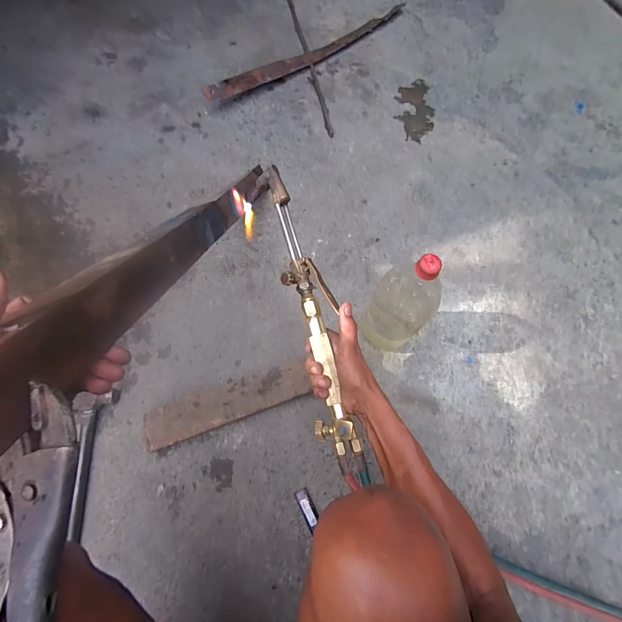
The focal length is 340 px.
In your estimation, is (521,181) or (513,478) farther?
(521,181)

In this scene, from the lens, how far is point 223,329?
709 millimetres

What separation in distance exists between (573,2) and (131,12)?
4.721 ft

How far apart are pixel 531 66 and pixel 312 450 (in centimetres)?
122.8

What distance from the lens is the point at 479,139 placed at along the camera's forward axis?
898mm

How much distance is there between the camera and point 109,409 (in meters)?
0.64

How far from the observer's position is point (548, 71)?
100.0 cm

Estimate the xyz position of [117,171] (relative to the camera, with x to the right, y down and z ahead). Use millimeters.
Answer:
(-474, -343, 835)

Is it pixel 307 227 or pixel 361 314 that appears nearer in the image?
pixel 361 314

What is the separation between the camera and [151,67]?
980 millimetres

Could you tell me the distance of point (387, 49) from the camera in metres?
1.01

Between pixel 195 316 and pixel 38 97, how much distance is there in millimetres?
801

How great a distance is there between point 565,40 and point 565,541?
1.38 meters

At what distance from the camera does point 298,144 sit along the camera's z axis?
34.94 inches

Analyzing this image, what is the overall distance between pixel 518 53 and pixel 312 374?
1.19 m

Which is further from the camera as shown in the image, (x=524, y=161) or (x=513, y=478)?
(x=524, y=161)

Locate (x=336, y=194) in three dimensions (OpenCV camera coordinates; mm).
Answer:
(62, -285, 836)

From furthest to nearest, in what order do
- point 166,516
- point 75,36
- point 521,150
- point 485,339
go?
point 75,36 > point 521,150 > point 485,339 > point 166,516

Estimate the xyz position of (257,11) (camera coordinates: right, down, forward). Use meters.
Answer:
(-0.167, -0.935, 1.066)

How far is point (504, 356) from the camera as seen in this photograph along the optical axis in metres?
0.69

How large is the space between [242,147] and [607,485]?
1.05m

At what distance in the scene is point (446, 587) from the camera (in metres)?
0.23

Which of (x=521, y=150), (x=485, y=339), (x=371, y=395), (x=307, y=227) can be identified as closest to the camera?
(x=371, y=395)
